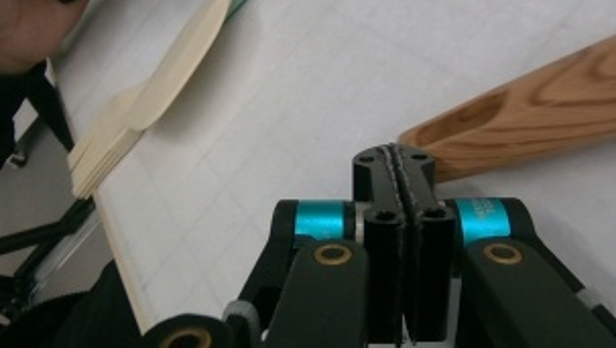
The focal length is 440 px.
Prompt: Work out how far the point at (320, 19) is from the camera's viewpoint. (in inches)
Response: 6.4 inches

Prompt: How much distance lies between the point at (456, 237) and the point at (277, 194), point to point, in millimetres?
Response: 75 millimetres

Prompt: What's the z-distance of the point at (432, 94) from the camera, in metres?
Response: 0.120 metres

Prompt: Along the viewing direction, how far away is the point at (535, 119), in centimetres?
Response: 7.7 centimetres

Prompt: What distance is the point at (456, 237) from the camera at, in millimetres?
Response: 74 millimetres

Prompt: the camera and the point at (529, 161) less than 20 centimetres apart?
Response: yes

